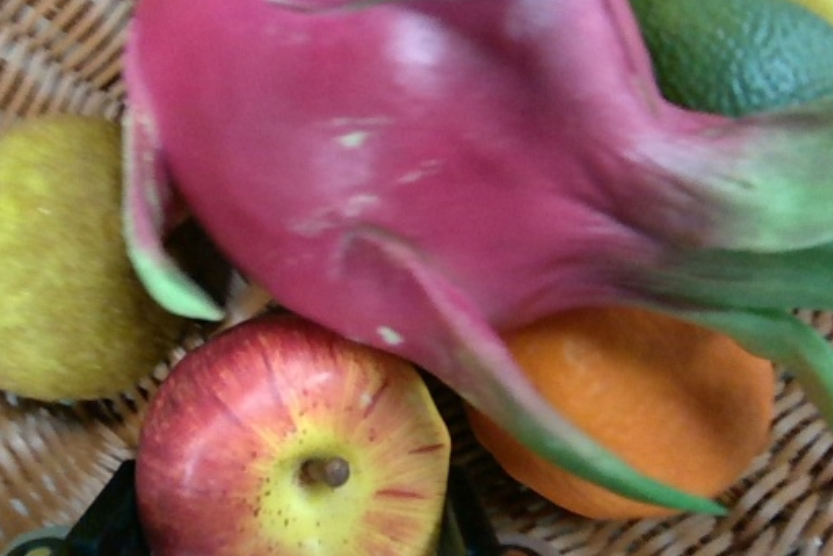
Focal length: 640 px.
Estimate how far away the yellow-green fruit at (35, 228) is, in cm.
14.3
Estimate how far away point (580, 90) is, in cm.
9.5
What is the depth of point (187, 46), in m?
0.111
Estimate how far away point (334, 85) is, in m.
0.100
